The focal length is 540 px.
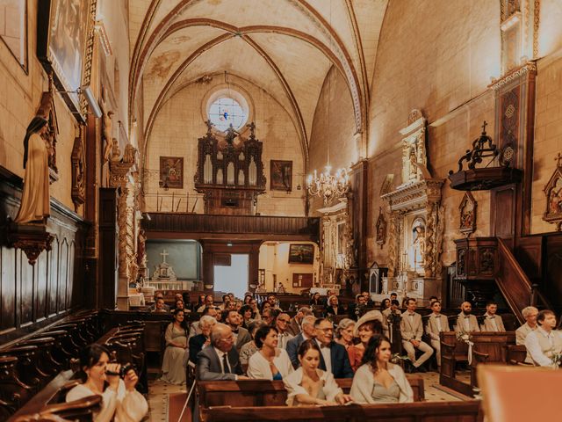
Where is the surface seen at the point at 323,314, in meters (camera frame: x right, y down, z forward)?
(0.93, 2.24, 11.65)

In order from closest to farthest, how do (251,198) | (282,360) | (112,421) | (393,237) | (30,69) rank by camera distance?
(112,421) → (282,360) → (30,69) → (393,237) → (251,198)

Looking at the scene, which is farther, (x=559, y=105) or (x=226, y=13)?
(x=226, y=13)

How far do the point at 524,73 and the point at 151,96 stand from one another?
1918cm

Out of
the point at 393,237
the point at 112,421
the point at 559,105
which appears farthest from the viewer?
the point at 393,237

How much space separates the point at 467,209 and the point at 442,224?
1.25 metres

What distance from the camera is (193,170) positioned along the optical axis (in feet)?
91.6

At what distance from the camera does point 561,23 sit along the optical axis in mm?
9672

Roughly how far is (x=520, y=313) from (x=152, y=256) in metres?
19.1

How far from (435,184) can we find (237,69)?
1701cm

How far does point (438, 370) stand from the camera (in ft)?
32.4

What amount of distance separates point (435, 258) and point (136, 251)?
1062 cm

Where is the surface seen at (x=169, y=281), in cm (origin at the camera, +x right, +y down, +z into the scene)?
(-505, 319, 2417)

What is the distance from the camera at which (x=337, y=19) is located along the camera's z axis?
19.3m

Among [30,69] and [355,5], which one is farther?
[355,5]

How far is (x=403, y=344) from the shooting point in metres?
9.74

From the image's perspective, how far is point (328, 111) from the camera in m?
24.9

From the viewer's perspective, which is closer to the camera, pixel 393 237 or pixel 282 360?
pixel 282 360

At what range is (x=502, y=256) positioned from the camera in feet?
33.3

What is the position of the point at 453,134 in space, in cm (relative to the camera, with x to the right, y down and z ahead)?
(429, -191, 1334)

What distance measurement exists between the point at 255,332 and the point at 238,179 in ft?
73.1

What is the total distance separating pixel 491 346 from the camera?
7.80 meters

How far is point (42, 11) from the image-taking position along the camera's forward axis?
21.4ft
